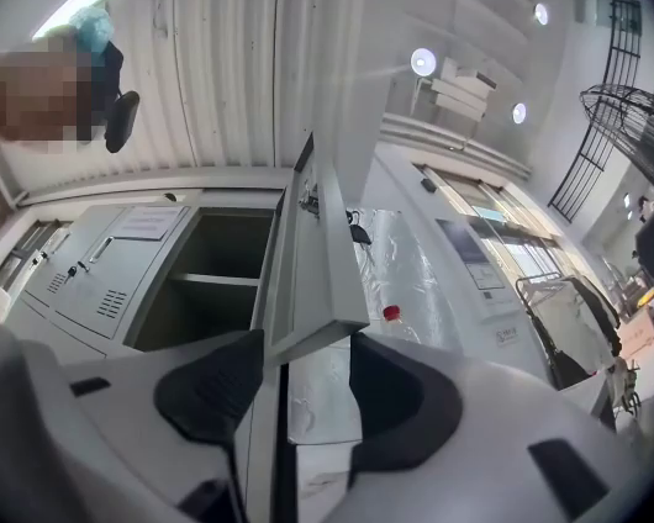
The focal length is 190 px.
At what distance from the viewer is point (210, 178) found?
4.091 ft

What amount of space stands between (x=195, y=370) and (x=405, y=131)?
13.994 ft

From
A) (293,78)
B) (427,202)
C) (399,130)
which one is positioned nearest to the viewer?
(293,78)

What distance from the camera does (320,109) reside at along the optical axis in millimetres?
1115

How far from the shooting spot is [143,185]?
1145 mm

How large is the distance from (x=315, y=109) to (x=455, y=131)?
4.15m

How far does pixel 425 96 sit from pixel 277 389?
4807 millimetres

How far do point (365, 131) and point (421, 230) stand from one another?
2.661ft

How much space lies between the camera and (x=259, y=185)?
1.37 m

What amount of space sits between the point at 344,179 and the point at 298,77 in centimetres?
82.4

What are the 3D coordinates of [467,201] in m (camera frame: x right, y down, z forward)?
(2.370, -0.940, 2.685)

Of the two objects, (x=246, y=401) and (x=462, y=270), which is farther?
(x=462, y=270)

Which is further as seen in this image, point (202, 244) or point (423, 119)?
point (423, 119)

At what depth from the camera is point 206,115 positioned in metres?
1.00

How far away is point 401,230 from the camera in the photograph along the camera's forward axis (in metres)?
0.67

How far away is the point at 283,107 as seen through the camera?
107.7 centimetres

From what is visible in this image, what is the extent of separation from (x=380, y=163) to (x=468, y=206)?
159.8 cm

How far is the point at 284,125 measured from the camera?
3.867ft

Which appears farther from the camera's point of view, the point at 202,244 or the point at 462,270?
the point at 462,270

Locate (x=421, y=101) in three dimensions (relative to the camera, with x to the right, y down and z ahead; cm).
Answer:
(204.2, -318.3, 285.8)

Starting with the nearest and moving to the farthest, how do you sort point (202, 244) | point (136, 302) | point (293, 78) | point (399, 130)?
point (136, 302) → point (202, 244) → point (293, 78) → point (399, 130)

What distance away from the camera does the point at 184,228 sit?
416 millimetres

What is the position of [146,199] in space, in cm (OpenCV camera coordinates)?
(-157.1, -51.7, 113.2)
